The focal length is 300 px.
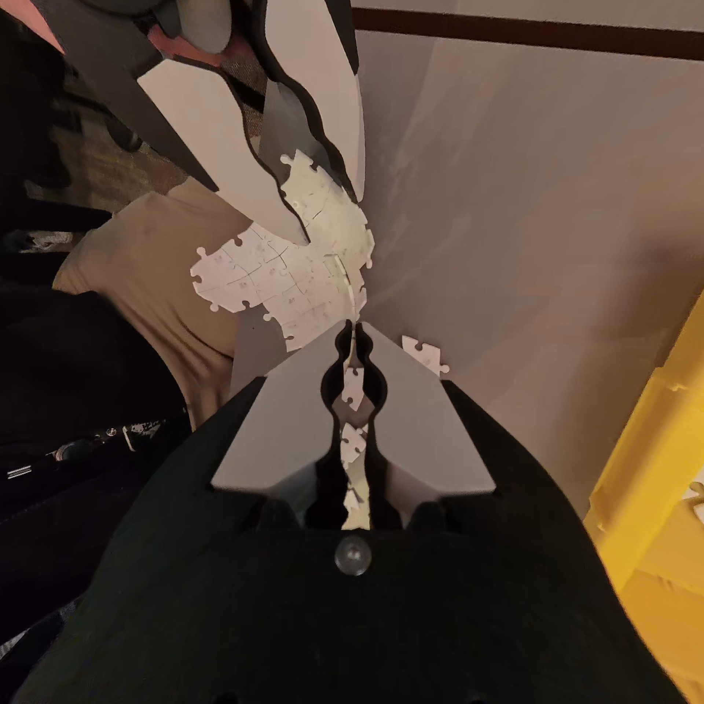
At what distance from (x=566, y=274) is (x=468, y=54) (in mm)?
127

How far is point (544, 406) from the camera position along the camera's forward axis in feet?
0.604

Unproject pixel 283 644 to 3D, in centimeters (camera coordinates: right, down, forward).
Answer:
(-0.9, 4.0, 4.0)

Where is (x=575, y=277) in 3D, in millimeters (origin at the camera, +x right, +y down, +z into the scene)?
(121, -41, 160)

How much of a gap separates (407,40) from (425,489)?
0.748 feet

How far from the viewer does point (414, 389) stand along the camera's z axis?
91 mm

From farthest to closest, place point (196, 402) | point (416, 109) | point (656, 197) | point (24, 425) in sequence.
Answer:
1. point (196, 402)
2. point (24, 425)
3. point (416, 109)
4. point (656, 197)

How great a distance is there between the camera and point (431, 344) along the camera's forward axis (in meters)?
0.206

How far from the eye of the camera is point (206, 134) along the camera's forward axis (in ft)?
0.387

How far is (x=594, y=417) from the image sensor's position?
0.173 metres

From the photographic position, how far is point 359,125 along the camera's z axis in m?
0.141

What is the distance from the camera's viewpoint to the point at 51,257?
1.704 ft

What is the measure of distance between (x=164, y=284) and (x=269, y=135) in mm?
230

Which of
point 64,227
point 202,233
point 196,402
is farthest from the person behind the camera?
point 64,227

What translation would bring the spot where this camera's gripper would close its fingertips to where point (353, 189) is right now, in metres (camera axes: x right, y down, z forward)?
(0.000, -0.074, 0.008)

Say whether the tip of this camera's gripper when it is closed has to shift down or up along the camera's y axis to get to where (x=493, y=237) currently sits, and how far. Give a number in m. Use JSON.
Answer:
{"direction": "up", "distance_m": 0.052}

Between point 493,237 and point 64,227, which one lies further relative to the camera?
point 64,227

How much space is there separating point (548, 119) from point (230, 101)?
15.0cm

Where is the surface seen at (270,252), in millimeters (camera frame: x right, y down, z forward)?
(-57, -70, 207)

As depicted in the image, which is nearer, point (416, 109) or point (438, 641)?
point (438, 641)

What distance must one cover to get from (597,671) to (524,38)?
24.0 cm

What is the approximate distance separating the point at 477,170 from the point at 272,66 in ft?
0.375

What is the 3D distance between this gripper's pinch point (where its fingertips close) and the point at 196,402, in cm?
34.0

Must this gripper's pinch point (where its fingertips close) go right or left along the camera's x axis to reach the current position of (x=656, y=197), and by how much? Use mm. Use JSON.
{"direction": "right", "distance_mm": 142}

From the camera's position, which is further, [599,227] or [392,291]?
[392,291]

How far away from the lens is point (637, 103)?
13.2 centimetres

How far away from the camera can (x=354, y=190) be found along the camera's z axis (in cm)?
16.2
